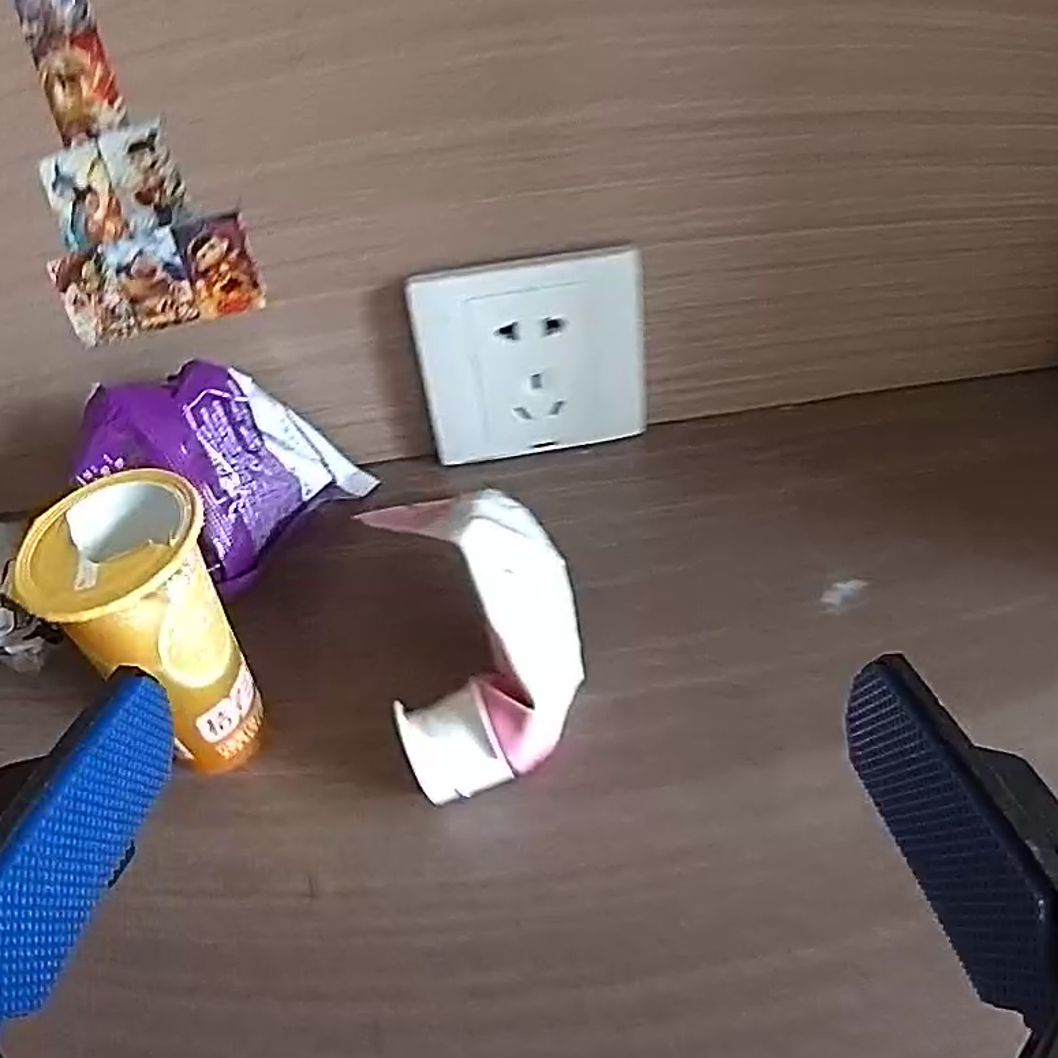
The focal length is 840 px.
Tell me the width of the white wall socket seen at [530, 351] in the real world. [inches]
About 3.4 in

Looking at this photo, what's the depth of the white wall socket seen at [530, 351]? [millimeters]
About 318 mm

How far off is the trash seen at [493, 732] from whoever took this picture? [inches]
About 8.3 in

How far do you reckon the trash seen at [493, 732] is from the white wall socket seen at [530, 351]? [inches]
About 6.1 in

